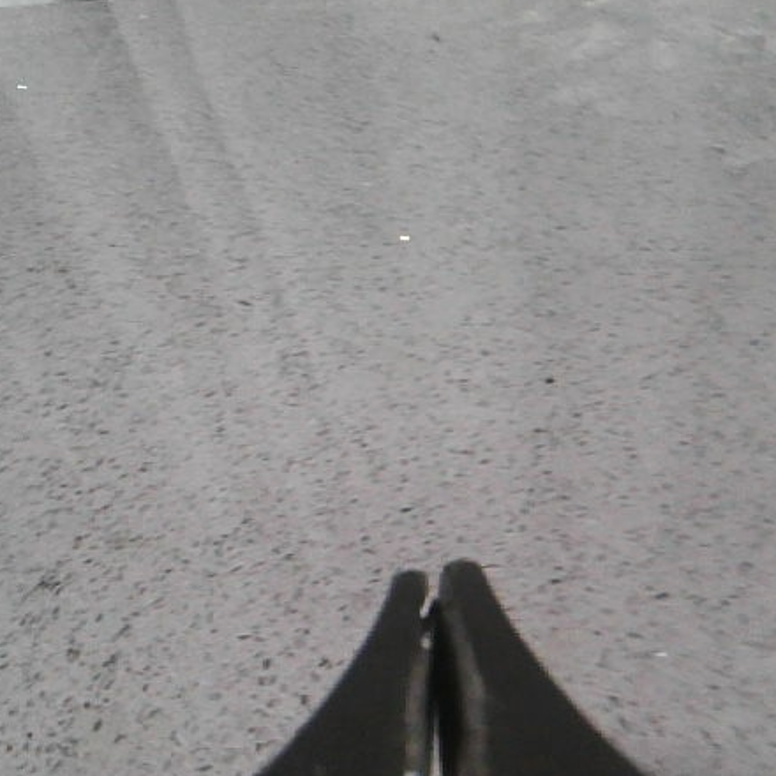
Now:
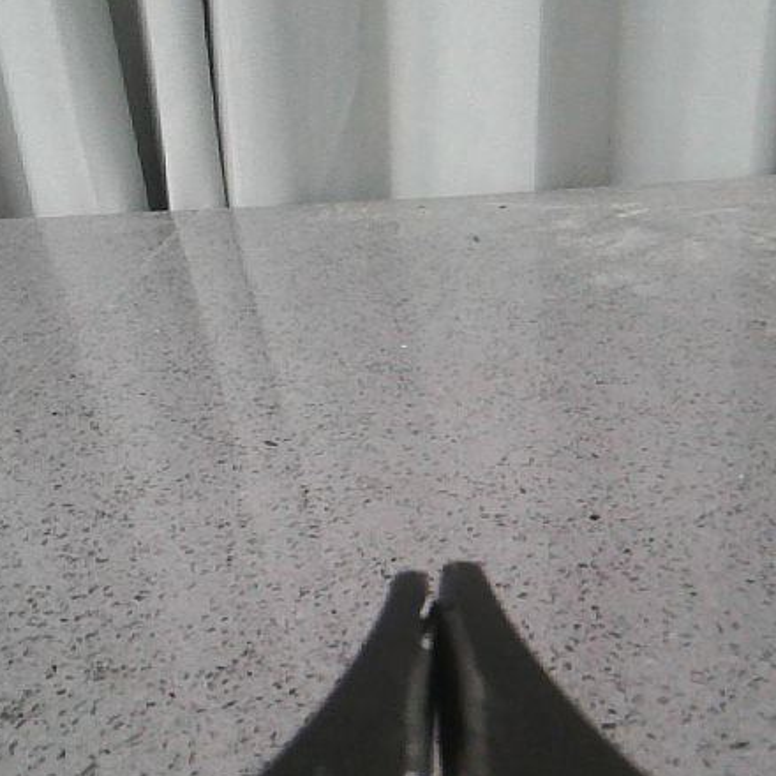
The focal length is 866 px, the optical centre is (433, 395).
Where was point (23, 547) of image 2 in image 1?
[28, 419]
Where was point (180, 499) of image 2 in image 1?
[166, 367]
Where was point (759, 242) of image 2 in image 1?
[729, 43]
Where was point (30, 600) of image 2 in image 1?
[45, 473]
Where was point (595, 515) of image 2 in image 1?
[550, 379]
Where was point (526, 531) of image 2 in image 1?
[487, 397]
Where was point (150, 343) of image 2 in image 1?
[111, 180]
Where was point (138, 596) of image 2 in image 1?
[142, 468]
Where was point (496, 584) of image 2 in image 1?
[461, 451]
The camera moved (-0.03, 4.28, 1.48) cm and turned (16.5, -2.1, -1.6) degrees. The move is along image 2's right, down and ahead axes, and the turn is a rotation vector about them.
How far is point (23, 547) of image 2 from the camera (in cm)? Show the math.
Same point in image 1: (28, 419)
Lens distortion: small
With the camera's turn undone = (28, 419) rotated by (-16.5, 2.1, 1.6) degrees = (43, 664)
Disparity in y = 664 - 547 = 117 px
Pixels from centre = 664 - 395 = 269 px
Depth = (focal length × move down - pixels from centre × move ahead) / disparity = (866 × 4.28 - 269 × 1.48) / 117 = (3706.48 - 398.12) / 117 = 3308.36 / 117 = 28.3 cm
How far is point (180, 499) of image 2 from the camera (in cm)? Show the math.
Same point in image 1: (166, 367)
Lens distortion: small
With the camera's turn undone = (166, 367) rotated by (-16.5, 2.1, 1.6) degrees = (190, 613)
Disparity in y = 613 - 499 = 114 px
Pixels from centre = 613 - 395 = 218 px
Depth = (focal length × move down - pixels from centre × move ahead) / disparity = (866 × 4.28 - 218 × 1.48) / 114 = (3706.48 - 322.64) / 114 = 3383.84 / 114 = 29.7 cm
